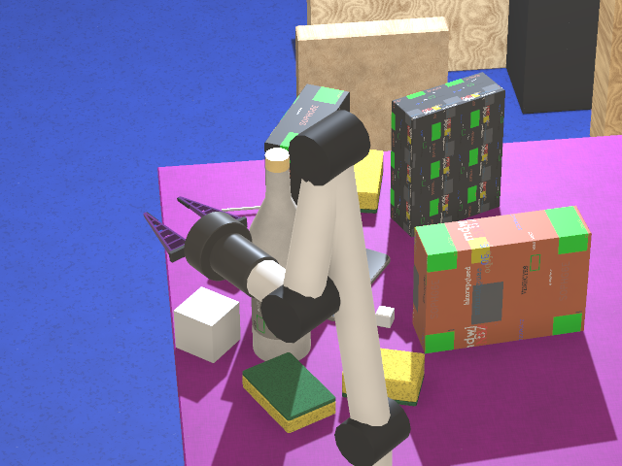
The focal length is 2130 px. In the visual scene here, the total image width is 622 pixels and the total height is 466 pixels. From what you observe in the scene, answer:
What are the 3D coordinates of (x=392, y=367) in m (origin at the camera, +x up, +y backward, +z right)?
(-0.170, -2.694, 0.103)

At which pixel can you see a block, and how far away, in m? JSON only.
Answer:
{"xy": [385, 316], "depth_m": 2.811}

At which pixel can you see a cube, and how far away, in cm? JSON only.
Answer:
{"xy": [207, 324], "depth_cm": 273.3}

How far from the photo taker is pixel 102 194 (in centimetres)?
467.2

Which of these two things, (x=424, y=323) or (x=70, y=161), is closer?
(x=424, y=323)

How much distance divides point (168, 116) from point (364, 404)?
8.478ft

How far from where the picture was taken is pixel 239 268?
238.7cm

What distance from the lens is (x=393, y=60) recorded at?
443.3 centimetres

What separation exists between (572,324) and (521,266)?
132 millimetres

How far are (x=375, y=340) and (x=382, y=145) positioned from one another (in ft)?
7.191

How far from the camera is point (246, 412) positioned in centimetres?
268.6

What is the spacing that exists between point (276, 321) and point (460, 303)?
465mm

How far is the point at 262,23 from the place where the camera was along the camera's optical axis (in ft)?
17.292

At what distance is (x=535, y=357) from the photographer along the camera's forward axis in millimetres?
2768

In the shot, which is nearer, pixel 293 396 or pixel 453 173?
pixel 293 396

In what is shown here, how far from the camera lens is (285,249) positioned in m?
2.657

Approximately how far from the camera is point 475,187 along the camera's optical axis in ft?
9.847

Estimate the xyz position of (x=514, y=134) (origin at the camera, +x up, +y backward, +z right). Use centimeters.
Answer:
(22.5, -485.0, 46.4)

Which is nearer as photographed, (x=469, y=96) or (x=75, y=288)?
(x=469, y=96)
